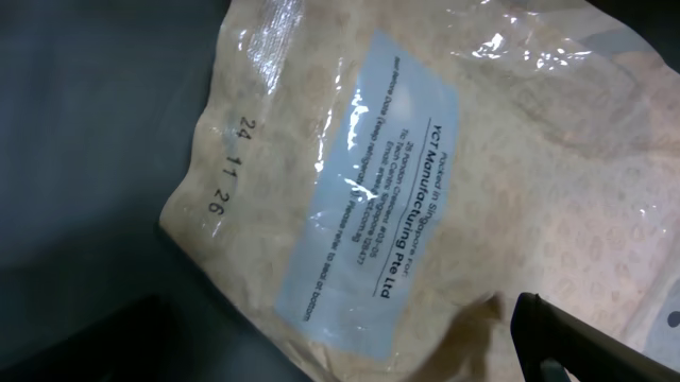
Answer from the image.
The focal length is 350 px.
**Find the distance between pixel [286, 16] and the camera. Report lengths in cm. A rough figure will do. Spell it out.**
Eleven centimetres

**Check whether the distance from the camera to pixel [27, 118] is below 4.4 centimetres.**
No

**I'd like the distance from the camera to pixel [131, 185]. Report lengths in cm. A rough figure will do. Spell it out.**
Ten centimetres

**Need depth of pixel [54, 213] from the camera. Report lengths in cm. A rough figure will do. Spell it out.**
Ten centimetres

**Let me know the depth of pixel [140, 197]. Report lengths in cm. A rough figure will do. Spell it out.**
Ten centimetres

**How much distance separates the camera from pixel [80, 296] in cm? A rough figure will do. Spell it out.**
Ten centimetres

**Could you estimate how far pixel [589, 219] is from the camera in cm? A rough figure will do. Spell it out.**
Fifteen centimetres

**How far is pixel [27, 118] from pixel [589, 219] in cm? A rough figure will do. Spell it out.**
Twenty centimetres

